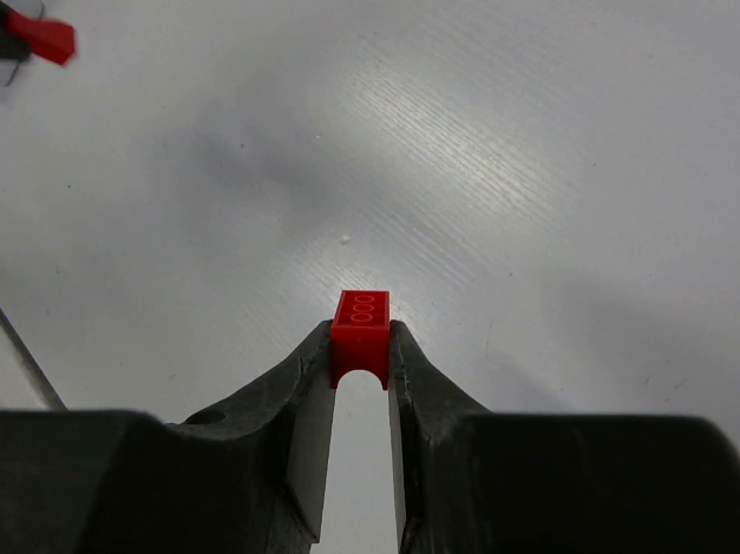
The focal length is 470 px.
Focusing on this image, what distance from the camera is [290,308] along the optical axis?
0.308 m

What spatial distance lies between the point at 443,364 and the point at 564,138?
13.8 centimetres

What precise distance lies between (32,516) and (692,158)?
0.263 meters

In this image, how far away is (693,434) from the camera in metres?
0.034

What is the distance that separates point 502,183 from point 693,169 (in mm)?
89

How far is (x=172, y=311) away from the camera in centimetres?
35.3

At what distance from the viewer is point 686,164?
0.214 m

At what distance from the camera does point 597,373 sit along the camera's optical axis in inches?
9.00

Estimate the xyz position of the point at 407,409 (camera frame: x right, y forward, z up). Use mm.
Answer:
(6, 79, -23)

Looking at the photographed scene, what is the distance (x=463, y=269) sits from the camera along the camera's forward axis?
0.259 metres

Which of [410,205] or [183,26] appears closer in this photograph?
[410,205]

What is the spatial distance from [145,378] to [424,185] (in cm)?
26.3

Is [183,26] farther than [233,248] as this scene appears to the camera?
Yes

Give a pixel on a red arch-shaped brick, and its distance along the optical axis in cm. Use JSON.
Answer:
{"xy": [362, 327], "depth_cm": 12.8}

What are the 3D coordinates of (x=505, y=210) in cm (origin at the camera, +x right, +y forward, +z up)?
(7.4, 25.0, 3.6)

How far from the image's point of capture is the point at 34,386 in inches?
16.56

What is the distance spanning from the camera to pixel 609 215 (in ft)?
0.748

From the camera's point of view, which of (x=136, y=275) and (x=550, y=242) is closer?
(x=550, y=242)
